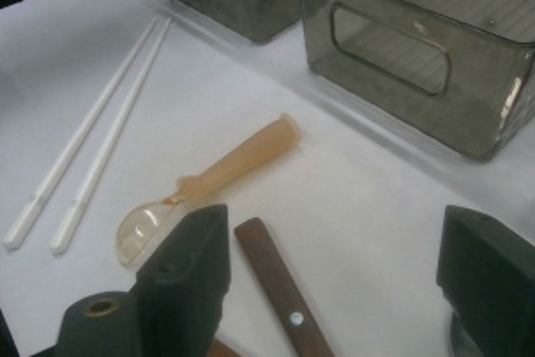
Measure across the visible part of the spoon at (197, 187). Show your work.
Real size: about 12.5 cm
Endpoints: (117, 246), (292, 120)
Apparent size = sqrt((292 - 117)^2 + (246 - 120)^2) = 216 px
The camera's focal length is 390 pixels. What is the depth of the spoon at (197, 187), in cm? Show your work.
Distance = focal length * real size / apparent size = 390 * 12.5 / 216 = 22.6 cm
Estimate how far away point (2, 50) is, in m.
0.36
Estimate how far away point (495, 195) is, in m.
0.21
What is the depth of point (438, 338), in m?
0.17
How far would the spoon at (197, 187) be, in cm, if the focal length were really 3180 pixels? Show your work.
Distance = focal length * real size / apparent size = 3180 * 12.5 / 216 = 184.0 cm
